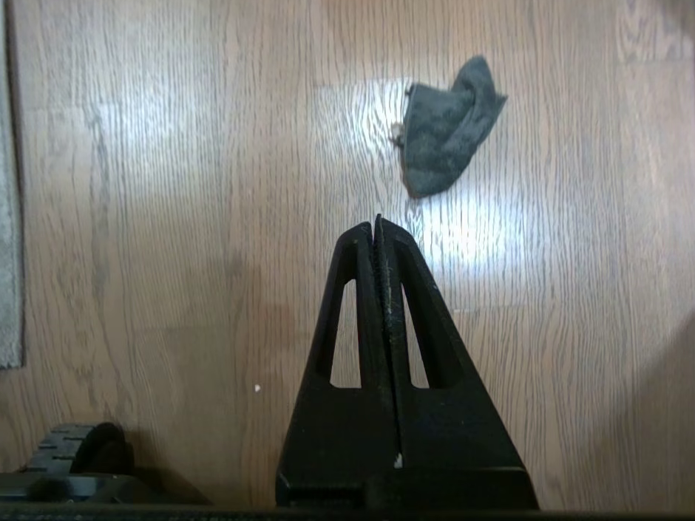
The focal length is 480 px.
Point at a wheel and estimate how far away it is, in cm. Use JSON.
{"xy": [75, 447], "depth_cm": 50.8}
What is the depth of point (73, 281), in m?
0.619
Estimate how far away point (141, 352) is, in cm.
61.4
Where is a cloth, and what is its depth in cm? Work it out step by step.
Location: (444, 128)
Opposite edges: (430, 85), (467, 167)
Span in the image = √((467 - 430)² + (167 - 85)²) = 90 px
Real span ≈ 10.7 cm
Distance = focal length × real span / span in the image = 480 × 10.7 / 90 = 57.1 cm
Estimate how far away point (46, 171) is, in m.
0.622
